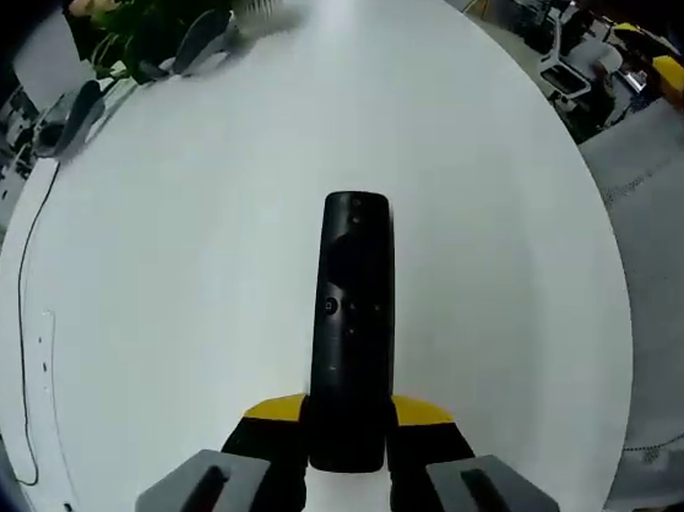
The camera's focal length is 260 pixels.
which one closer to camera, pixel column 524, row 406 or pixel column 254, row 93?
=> Pixel column 524, row 406
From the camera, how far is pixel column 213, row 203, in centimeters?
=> Around 16.6 centimeters
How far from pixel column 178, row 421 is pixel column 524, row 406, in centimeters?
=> Around 22.1 centimeters
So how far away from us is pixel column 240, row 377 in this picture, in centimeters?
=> Around 12.7 centimeters
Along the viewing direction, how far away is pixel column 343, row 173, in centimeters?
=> Around 17.2 centimeters
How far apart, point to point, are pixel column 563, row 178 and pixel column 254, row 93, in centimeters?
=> Around 32.0 centimeters
